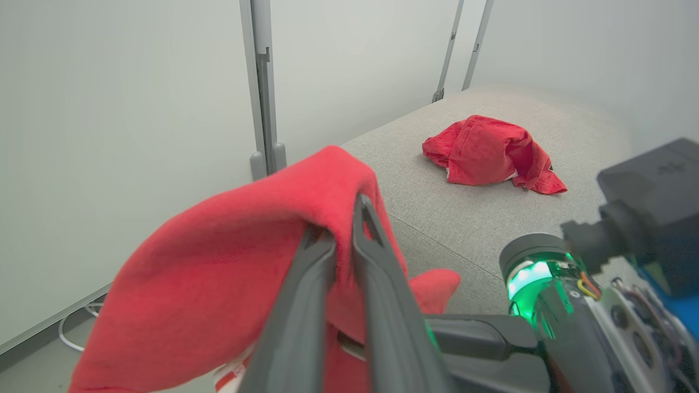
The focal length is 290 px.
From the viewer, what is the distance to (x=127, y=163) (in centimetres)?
55.1

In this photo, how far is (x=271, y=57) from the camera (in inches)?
27.22

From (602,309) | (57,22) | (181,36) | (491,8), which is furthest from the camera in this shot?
(491,8)

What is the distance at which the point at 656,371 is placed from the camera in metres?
0.085

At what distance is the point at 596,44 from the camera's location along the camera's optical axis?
3.226 ft

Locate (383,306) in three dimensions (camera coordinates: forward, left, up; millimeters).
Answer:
(63, -7, -24)

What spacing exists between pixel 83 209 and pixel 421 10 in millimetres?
1196

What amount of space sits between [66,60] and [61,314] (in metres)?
0.500

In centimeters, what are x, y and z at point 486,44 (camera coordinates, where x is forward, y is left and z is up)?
(125.2, -61.6, 68.5)

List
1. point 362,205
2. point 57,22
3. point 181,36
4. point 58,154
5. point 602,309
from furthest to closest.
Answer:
point 181,36 > point 58,154 > point 57,22 > point 602,309 > point 362,205

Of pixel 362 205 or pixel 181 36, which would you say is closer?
pixel 362 205

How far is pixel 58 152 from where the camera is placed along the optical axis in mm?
459

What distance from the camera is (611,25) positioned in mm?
931

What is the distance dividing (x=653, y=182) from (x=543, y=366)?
7.7 centimetres

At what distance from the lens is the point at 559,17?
1.025 metres

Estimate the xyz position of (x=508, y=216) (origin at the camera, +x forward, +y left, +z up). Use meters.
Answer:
(0.435, -0.241, -0.030)

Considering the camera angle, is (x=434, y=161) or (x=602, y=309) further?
(x=434, y=161)

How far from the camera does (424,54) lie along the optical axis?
4.037 ft

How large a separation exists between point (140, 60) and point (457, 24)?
1323mm

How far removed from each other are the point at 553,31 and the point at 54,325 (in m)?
1.753

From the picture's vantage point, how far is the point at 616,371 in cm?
9.6

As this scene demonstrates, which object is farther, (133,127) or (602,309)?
(133,127)

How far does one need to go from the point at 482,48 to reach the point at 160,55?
128.7cm
